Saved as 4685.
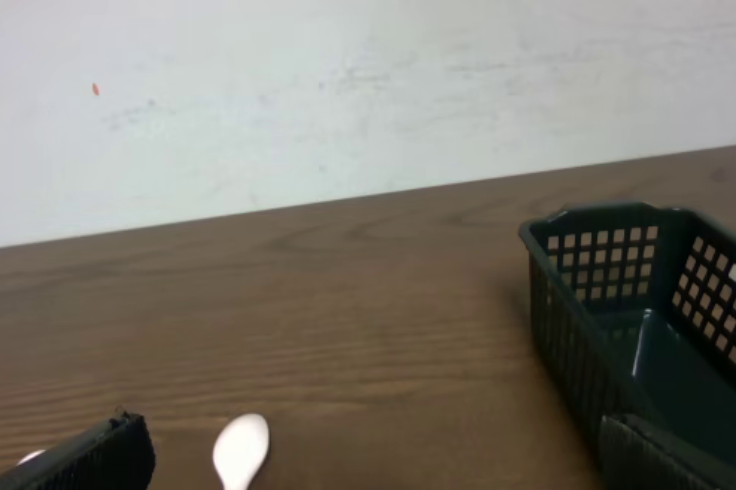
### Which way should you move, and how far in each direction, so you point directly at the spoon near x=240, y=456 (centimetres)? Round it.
8 to the left; 15 down

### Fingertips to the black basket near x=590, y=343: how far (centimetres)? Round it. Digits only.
19

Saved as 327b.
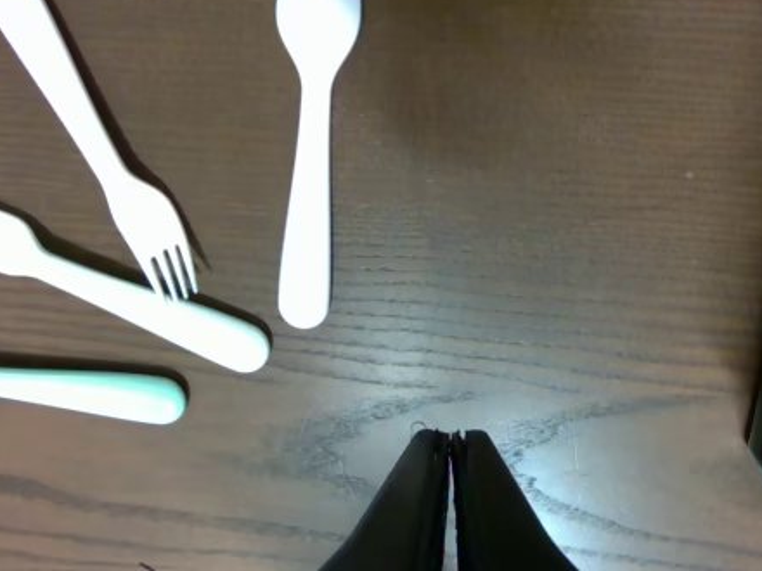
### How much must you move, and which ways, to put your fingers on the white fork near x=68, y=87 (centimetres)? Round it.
15 to the left; 4 up; 16 forward

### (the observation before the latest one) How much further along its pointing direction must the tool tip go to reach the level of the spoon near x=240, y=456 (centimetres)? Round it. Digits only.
14

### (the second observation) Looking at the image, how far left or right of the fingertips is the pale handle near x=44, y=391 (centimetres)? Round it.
18 to the left

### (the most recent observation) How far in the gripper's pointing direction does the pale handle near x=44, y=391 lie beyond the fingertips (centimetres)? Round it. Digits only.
13

